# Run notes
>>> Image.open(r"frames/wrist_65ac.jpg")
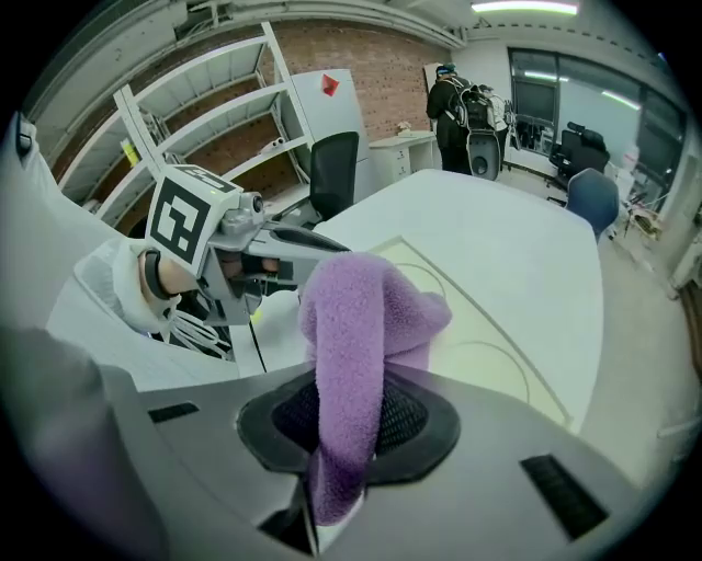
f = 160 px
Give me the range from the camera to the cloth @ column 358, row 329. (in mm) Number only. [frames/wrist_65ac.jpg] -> 69
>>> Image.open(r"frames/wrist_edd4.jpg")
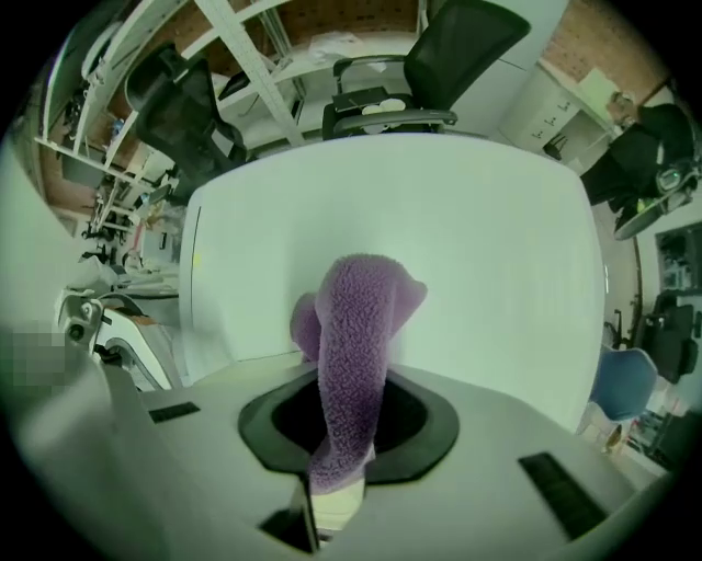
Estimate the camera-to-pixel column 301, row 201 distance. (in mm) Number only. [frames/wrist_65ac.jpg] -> 1119
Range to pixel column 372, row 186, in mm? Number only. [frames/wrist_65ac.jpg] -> 1613
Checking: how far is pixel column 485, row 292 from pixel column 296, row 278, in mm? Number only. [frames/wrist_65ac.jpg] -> 260
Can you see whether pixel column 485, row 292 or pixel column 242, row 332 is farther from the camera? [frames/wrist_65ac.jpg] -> pixel column 242, row 332
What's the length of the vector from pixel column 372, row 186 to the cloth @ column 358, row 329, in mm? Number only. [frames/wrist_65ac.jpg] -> 1851
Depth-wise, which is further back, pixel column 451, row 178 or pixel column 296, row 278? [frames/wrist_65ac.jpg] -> pixel column 451, row 178
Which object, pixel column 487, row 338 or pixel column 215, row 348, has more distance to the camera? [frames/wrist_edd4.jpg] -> pixel column 215, row 348
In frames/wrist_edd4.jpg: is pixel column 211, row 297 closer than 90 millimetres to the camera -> no
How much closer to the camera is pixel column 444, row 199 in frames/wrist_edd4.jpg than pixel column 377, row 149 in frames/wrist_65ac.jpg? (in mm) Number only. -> 1371
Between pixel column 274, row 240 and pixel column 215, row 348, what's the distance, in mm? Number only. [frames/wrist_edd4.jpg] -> 208
